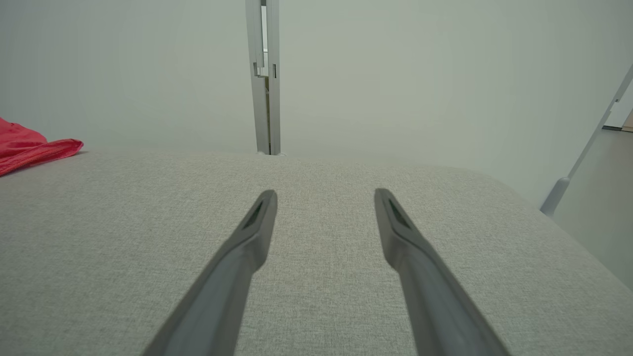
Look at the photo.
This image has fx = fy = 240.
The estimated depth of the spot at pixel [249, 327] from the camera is 19.1 centimetres.
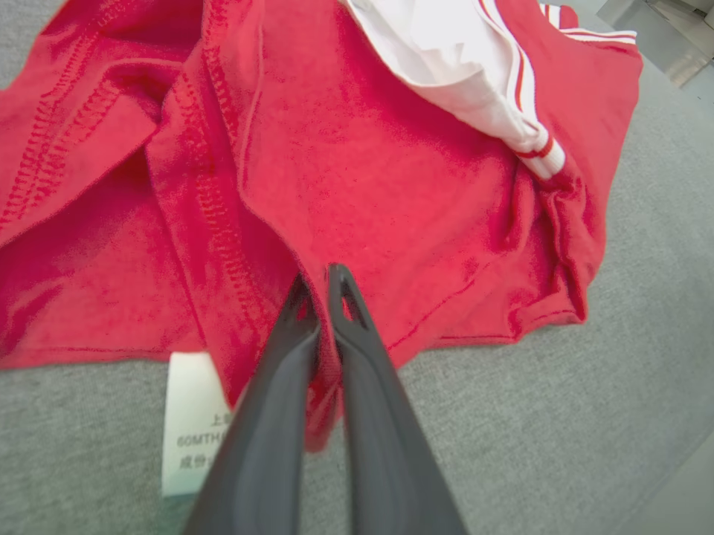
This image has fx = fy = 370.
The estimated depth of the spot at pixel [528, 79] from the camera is 19.1 centimetres.
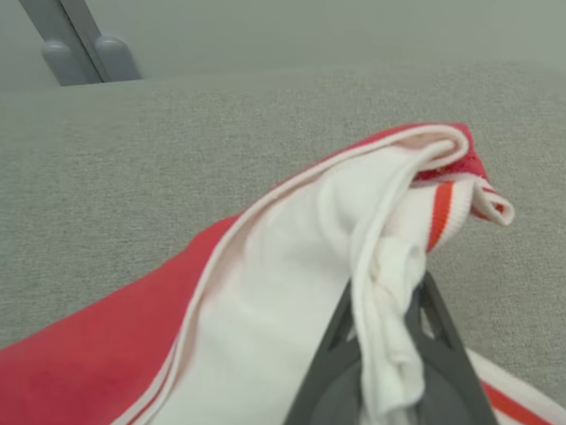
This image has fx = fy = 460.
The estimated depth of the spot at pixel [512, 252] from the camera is 25.3 centimetres.
